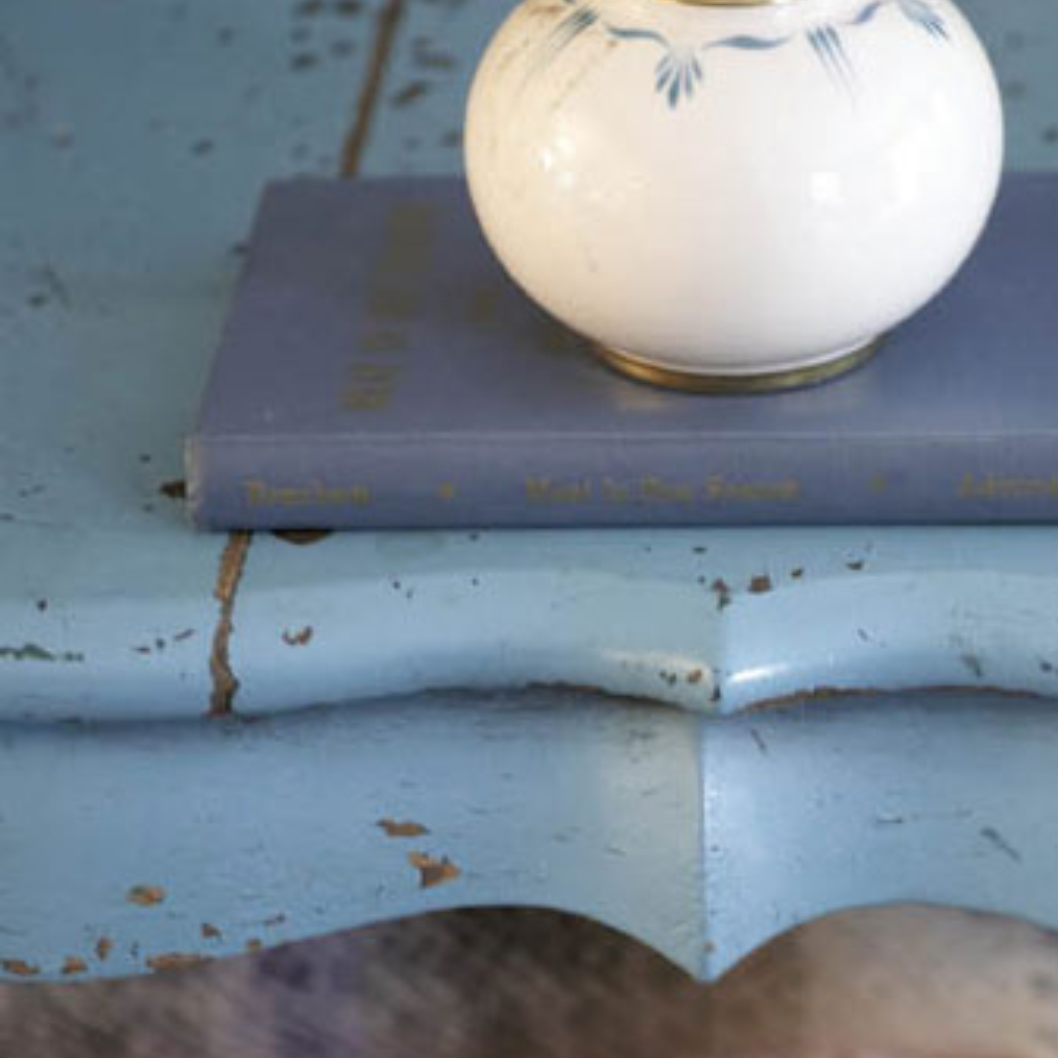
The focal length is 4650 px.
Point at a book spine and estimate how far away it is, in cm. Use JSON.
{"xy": [715, 493], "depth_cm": 93.4}
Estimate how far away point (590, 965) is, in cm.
114.2
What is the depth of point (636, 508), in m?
0.94
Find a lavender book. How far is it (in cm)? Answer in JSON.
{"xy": [590, 446], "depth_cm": 93.4}
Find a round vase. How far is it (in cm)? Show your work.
Pixel: (730, 167)
Opposite edges: (467, 167), (1000, 167)
Size in the image = 1000 - 467 = 533 px
True size ≈ 10.6 cm
Distance from the camera = focal length · true size / size in the image = 4650 · 10.6 / 533 = 92.5 cm
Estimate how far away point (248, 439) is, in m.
0.94
